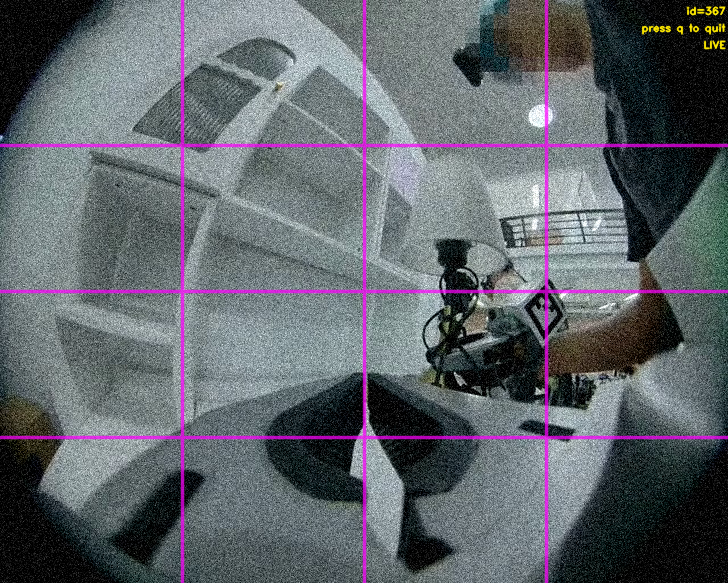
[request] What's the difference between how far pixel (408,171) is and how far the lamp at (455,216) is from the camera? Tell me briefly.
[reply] Close to 60.8 cm.
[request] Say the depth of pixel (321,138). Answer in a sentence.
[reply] That's 39.2 cm.
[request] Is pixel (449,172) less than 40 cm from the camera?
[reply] yep
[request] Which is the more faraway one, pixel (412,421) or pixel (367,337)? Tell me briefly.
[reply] pixel (367,337)
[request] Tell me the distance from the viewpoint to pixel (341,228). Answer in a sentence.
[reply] It's roughly 63.7 cm from the lens.
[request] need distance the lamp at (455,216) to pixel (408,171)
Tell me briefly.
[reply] Looks like 82.6 cm.
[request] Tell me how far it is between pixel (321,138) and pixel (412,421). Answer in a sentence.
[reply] My estimate is 61.5 cm.
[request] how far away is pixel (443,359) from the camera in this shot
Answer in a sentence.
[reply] It's roughly 20.0 cm from the lens.
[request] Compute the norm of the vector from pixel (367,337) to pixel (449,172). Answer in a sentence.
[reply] They're about 75.2 cm apart.
